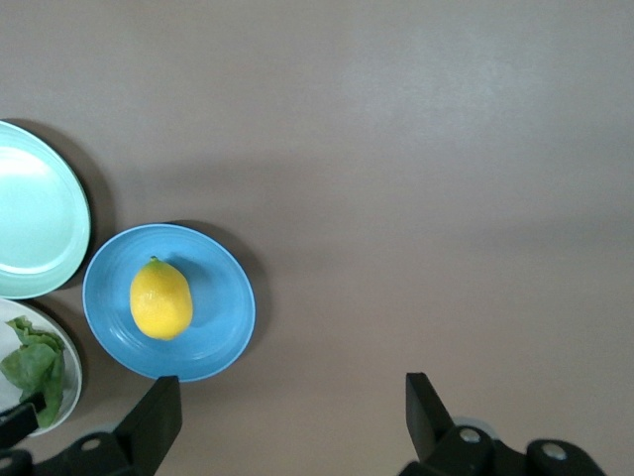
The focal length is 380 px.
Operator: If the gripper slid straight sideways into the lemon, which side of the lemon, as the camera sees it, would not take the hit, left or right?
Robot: Left.
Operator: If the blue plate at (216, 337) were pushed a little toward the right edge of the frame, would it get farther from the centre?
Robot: No.
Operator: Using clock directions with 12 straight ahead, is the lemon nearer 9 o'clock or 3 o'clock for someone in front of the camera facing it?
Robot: 3 o'clock.
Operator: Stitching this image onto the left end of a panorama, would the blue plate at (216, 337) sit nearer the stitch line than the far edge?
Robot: No.
